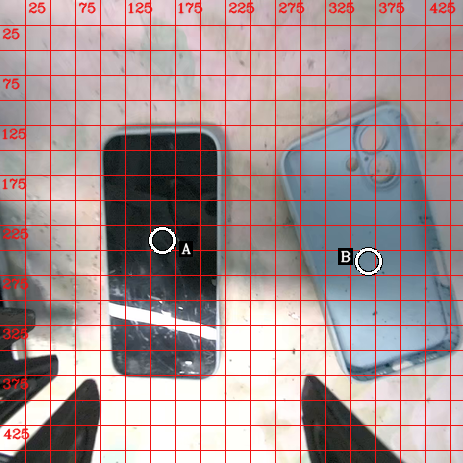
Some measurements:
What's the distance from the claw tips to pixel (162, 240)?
3.6 inches
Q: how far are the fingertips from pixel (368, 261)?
5.5 inches
